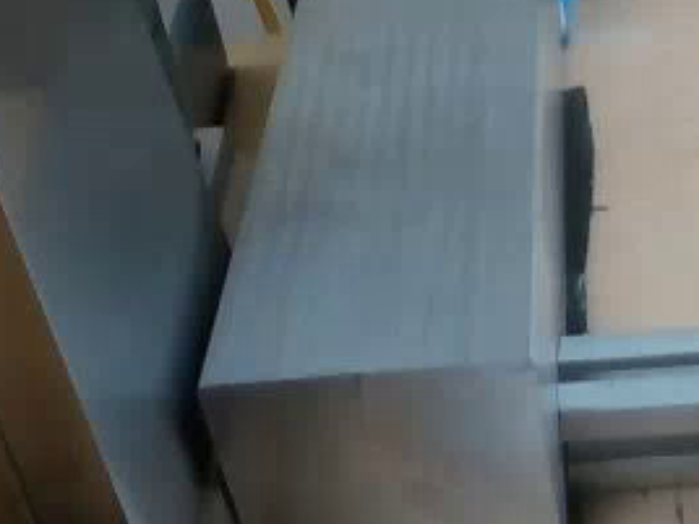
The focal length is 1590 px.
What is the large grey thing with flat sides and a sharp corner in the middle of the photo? A grey box-like object
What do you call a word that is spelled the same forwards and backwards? A palindrome
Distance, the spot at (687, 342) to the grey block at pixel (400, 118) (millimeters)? roughly 99 millimeters
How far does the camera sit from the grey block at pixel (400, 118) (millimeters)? roughly 438 millimeters
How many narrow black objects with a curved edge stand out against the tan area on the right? One
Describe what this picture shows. A blurry close-up shows a large grey box-like object in the middle, a dark grey slanted surface on the left, and a narrow black object against a tan background on the right.
